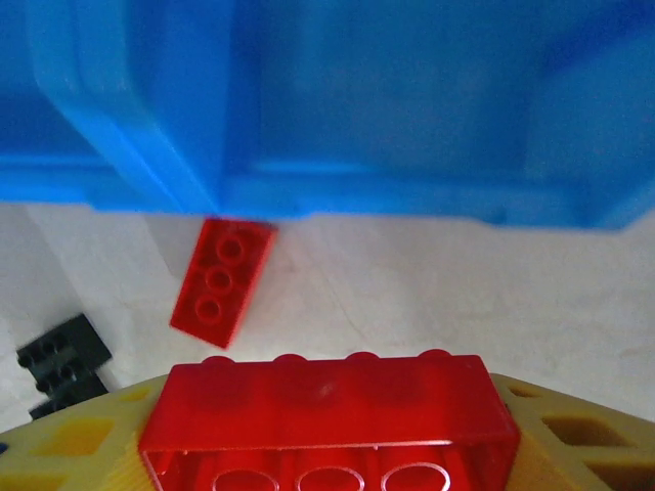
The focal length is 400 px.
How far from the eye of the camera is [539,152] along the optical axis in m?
0.179

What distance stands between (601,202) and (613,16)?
0.058 m

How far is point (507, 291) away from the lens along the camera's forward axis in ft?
0.657

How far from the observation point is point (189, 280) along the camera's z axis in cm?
19.4

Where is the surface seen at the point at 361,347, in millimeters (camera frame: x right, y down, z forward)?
(21, 53, 213)

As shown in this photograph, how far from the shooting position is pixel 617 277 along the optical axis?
0.194 metres

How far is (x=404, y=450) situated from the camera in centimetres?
6.8

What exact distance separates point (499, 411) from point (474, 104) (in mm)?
152

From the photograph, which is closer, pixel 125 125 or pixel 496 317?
pixel 125 125

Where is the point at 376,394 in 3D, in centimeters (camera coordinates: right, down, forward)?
(1.0, 2.7, 7.3)

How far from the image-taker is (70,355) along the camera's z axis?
0.689ft

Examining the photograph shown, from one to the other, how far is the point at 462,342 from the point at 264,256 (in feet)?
0.363

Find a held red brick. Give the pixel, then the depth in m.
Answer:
(328, 414), 0.070 m

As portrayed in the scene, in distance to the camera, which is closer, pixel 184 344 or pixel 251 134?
pixel 251 134

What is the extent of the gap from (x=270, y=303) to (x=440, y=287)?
88mm

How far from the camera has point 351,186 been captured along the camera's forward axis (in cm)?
14.3

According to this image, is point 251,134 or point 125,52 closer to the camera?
point 125,52

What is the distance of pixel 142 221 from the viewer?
0.212 m
